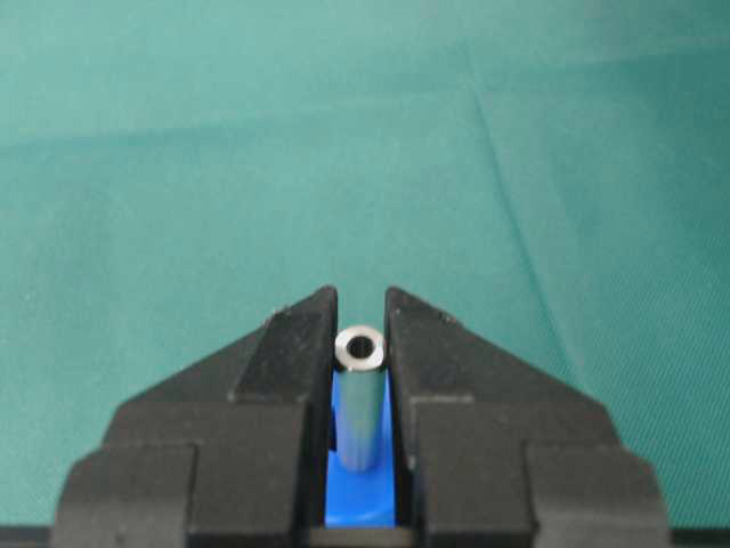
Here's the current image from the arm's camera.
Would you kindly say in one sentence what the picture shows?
The picture shows a hollow-topped metal cylinder between two dark gripper fingers, with something bright blue below it and a creased green cloth behind.
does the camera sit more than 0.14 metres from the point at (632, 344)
Yes.
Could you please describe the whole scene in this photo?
Two dark gripper fingers reach in from the bottom of the view, on either side of an upright silver metal cylinder with a hole in its top. Bright blue material is visible below the cylinder, between the fingers. The background is a green cloth with visible creases.
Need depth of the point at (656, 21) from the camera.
0.346 metres.
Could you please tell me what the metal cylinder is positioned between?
The two dark gripper fingers
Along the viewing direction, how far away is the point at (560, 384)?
0.103 metres.
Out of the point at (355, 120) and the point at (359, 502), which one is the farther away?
The point at (355, 120).
